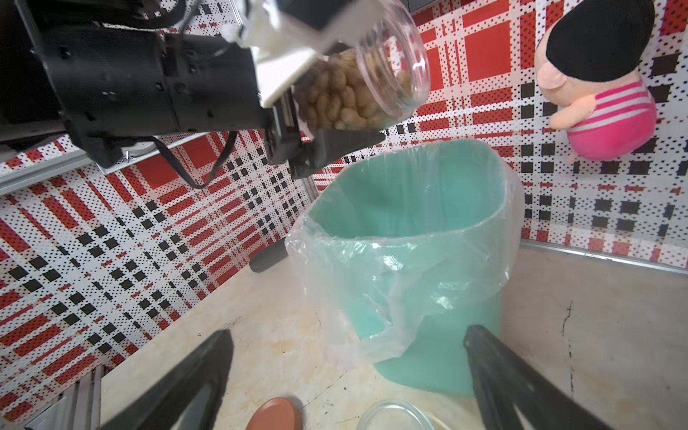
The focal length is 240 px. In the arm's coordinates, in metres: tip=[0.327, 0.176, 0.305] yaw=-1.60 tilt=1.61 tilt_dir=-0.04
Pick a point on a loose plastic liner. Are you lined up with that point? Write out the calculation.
Loose plastic liner: at (372, 298)
Spot straight below the gripper: below the image
Offset right in the image ≈ 0.001 m
Offset up in the image ≈ 0.107 m
Image right, in the arm's axes = (cos(yaw), sin(yaw)) = (cos(-1.60), sin(-1.60)) = (-0.029, -1.000)
Image up, in the arm's axes = (-sin(yaw), cos(yaw)) = (1.000, -0.029)
Move = offset right · image right + offset up · image up = 0.001 · (-0.029, -1.000) + 0.107 · (1.000, -0.029) = (0.107, -0.004) m
Target = tip + move = (0.327, 0.176) + (0.107, -0.004) = (0.434, 0.172) m
Distance to move = √(0.107² + (-0.004)²) = 0.107 m
Lined up (within 0.02 m)? 0.107 ≥ 0.02, so no
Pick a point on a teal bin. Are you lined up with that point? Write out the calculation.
Teal bin: at (446, 372)
Spot straight below the gripper: below the image
Offset right in the image ≈ 0.058 m
Offset up in the image ≈ 0.120 m
Image right, in the arm's axes = (cos(yaw), sin(yaw)) = (cos(-1.60), sin(-1.60)) = (-0.029, -1.000)
Image up, in the arm's axes = (-sin(yaw), cos(yaw)) = (1.000, -0.029)
Move = offset right · image right + offset up · image up = 0.058 · (-0.029, -1.000) + 0.120 · (1.000, -0.029) = (0.118, -0.061) m
Target = tip + move = (0.327, 0.176) + (0.118, -0.061) = (0.445, 0.115) m
Distance to move = √(0.118² + (-0.061)²) = 0.133 m
Lined up (within 0.02 m)? 0.133 ≥ 0.02, so no
